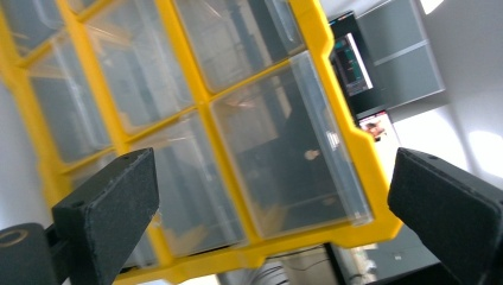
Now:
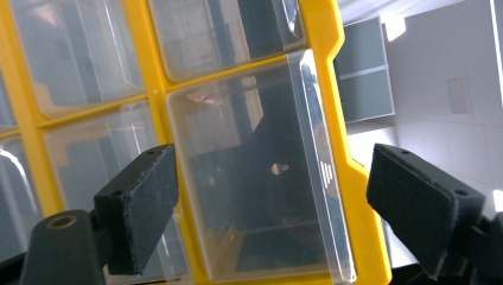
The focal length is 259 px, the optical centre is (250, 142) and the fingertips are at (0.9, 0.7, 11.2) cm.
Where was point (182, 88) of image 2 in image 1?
[219, 97]
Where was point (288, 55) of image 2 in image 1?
[293, 57]
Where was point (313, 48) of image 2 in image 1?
[310, 49]
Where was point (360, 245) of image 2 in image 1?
[371, 192]
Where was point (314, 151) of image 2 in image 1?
[321, 125]
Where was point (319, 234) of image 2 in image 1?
[336, 191]
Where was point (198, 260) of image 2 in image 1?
[252, 230]
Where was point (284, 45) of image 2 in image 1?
[288, 51]
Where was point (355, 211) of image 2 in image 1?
[363, 167]
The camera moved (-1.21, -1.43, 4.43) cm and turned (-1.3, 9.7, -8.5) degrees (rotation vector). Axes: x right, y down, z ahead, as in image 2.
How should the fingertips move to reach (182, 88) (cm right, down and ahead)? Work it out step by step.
Same point in image 1: (219, 97)
Lens distortion: small
Without the rotation = (219, 97) rotated by (1.3, -9.7, 8.5) degrees = (181, 82)
Parallax in y = 82 − 88 = -6 px, too small to triangulate
Estimated depth ≈ 14.6 cm
Right of the camera = (x − centre x) × depth ÷ focal length = (182 − 250) × 14.6 ÷ 259 = -3.8 cm
Down from the camera = (y − centre y) × depth ÷ focal length = (88 − 142) × 14.6 ÷ 259 = -3.0 cm
Offset = (right, down, depth) − fingertips = (-3.8, -3.0, 14.6) − (0.9, 0.7, 11.2) = (-4.7, -3.7, 3.4) cm
Between the fingers? no
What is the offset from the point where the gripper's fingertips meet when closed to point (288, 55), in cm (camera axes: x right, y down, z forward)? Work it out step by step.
Same point in image 1: (293, 57)
Lens distortion: small
Without the rotation = (293, 57) rotated by (1.3, -9.7, 8.5) degrees = (261, 56)
Parallax in x = 261 − 288 = -27 px
Pixels from centre = 261 − 250 = 11 px
Depth = (focal length × move right − pixels from centre × move ahead) ÷ parallax = (259 × (-1.21) − 11 × 4.43) ÷ (-27) = (-313.39 − 48.73) ÷ (-27) = -362.12 ÷ (-27) = 13.4 cm
Right of the camera = (x − centre x) × depth ÷ focal length = (288 − 250) × 13.4 ÷ 259 = 2.0 cm
Down from the camera = (y − centre y) × depth ÷ focal length = (55 − 142) × 13.4 ÷ 259 = -4.5 cm
Offset = (right, down, depth) − fingertips = (2.0, -4.5, 13.4) − (0.9, 0.7, 11.2) = (1.1, -5.2, 2.2) cm
Between the fingers? no
